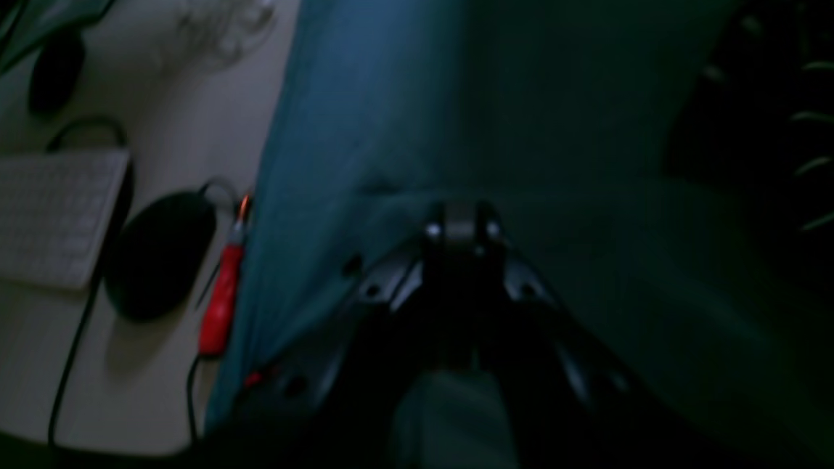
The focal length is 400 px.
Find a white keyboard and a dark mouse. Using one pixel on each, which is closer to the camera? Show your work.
White keyboard: pixel (52, 216), depth ~ 35.7 cm
Dark mouse: pixel (158, 251), depth ~ 30.4 cm
Depths: 30.4 < 35.7
Closer: dark mouse
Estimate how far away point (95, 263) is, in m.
0.334
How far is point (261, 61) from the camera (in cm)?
37.3
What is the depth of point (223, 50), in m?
0.393
